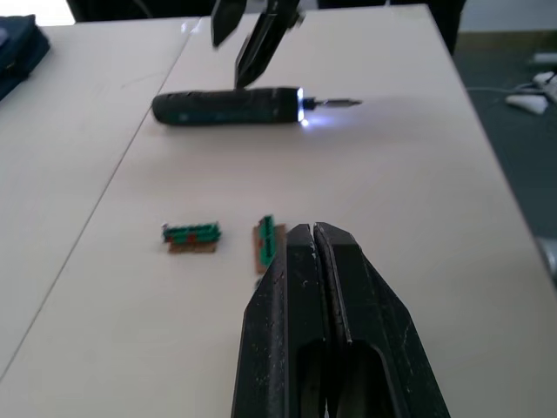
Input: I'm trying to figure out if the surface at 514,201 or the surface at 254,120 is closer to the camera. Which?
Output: The surface at 514,201.
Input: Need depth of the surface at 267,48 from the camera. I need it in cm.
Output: 28.4cm.
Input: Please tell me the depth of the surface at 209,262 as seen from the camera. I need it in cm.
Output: 24.3cm.
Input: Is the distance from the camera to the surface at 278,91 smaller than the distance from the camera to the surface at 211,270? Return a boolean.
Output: False
